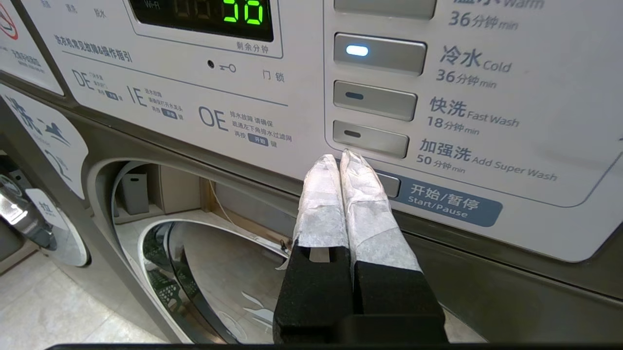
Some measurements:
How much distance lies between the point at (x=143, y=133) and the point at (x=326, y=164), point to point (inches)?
Approximately 5.7 in.

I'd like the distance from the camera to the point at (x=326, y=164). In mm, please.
Maybe 143 mm.

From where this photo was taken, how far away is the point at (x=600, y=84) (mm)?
Maybe 101 mm.

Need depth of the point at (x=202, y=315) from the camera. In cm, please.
Estimated at 56.3 cm.

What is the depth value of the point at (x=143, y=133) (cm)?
21.5 cm, roughly.

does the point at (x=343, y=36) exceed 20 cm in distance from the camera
No

